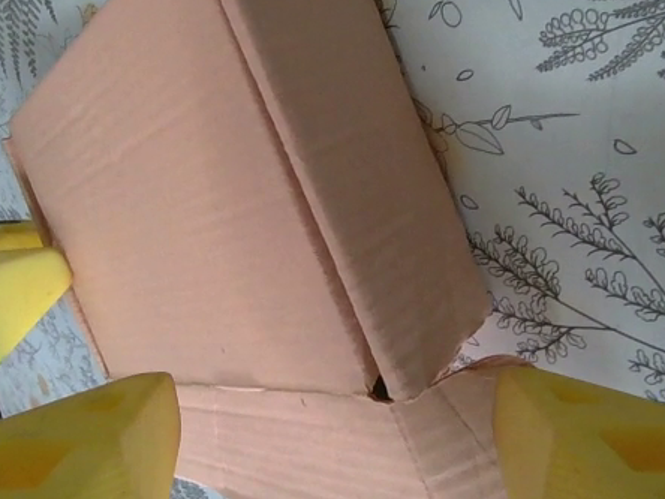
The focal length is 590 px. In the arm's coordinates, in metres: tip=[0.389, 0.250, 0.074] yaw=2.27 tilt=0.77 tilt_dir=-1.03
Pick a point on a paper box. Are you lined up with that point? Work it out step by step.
Paper box: at (223, 156)
Where the gripper would land if lowered vertically: (513, 265)
Error right in the picture: about -0.044 m
Error up in the picture: about 0.028 m
Picture right, in the arm's axes = (cos(yaw), sin(yaw)) = (cos(2.27), sin(2.27)) = (-0.644, 0.765)
Picture up, in the arm's axes = (-sin(yaw), cos(yaw)) = (-0.765, -0.644)
Move = error right * picture right + error up * picture up = -0.044 * (-0.644, 0.765) + 0.028 * (-0.765, -0.644) = (0.007, -0.052) m
Target = tip + move = (0.389, 0.250) + (0.007, -0.052) = (0.396, 0.198) m
Length of the move = sqrt(0.007^2 + (-0.052)^2) = 0.052 m
Lined up (within 0.02 m)? 0.052 >= 0.02, so no
